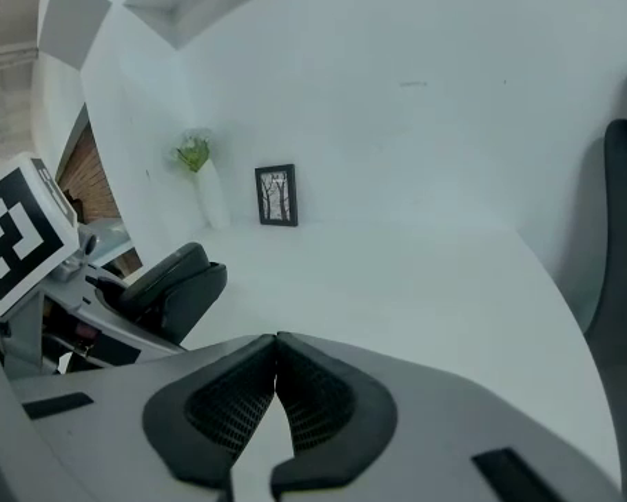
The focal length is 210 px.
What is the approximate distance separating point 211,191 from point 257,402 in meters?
0.54

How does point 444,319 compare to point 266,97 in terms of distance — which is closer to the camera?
point 444,319

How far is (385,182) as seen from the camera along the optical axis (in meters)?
0.40

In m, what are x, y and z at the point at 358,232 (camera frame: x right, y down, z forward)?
(0.096, -0.038, 0.435)

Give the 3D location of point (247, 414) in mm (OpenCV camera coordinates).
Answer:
(-26, 71, 75)

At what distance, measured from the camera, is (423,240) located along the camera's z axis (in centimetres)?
37.4

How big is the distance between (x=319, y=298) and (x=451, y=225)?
315 millimetres

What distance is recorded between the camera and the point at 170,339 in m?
0.14

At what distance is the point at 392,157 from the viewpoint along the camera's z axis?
373 millimetres

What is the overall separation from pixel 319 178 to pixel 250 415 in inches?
17.39

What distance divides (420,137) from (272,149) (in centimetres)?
32.0

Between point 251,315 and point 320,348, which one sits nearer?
point 320,348

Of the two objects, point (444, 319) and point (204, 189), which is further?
point (204, 189)

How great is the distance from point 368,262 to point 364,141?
234mm

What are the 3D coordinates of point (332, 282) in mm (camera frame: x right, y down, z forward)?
(30, 47, 318)

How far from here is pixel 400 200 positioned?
1.348 ft

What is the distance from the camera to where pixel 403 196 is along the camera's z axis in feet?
1.32

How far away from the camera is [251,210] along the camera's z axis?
0.56 metres

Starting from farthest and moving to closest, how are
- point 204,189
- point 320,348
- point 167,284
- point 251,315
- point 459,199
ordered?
point 204,189, point 459,199, point 251,315, point 167,284, point 320,348

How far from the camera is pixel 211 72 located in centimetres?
37.8

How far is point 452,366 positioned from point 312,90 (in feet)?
1.59

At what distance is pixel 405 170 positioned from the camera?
0.38 m

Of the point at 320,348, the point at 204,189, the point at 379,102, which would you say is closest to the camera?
the point at 320,348
